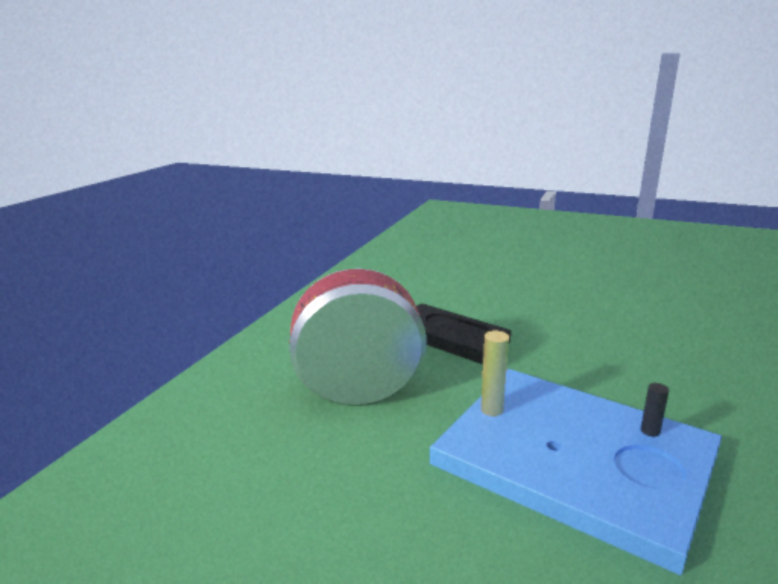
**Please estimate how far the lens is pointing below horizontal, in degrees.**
approx. 23°

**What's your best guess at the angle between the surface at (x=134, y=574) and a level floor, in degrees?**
approx. 0°

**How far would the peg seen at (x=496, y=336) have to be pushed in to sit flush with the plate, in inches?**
approx. 2 inches

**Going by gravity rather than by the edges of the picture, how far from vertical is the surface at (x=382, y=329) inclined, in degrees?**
approx. 0°

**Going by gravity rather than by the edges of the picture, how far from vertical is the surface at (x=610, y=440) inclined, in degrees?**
approx. 90°

